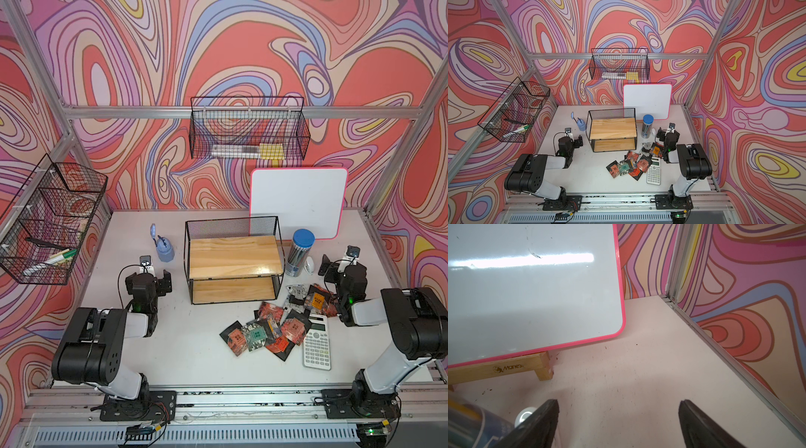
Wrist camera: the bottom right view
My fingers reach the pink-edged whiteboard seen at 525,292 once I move 14.0 centimetres to the left, 6.0 centimetres up and 12.5 centimetres forward.
